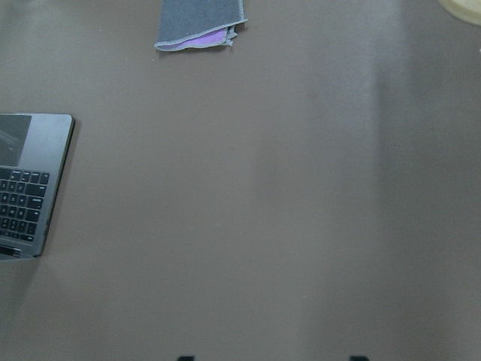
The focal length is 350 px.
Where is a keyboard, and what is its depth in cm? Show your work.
Position in the image: (22, 187)
Edges: (17, 239), (25, 170)
Apparent size = √((25 − 17)² + (239 − 170)²) = 69 px
True size ≈ 10.5 cm
Distance = focal length × true size ÷ apparent size = 350 × 10.5 ÷ 69 = 53.3 cm
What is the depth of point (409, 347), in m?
0.318
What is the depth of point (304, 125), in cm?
40.1
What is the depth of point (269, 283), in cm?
37.4
